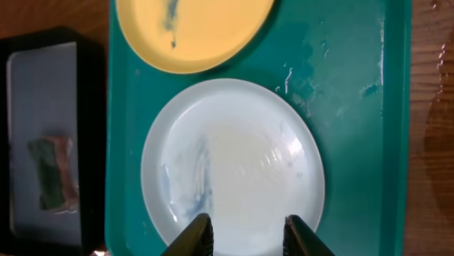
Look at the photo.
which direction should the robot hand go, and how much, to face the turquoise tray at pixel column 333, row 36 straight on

7.3 centimetres to the right, 3.3 centimetres up

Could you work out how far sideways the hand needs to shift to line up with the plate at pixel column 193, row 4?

5.7 centimetres to the left

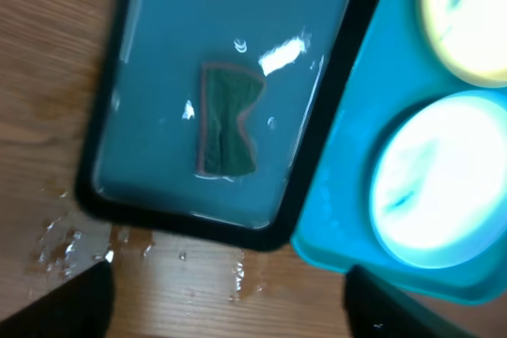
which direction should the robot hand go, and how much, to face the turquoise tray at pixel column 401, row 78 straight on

16.6 centimetres to the right, 2.3 centimetres up

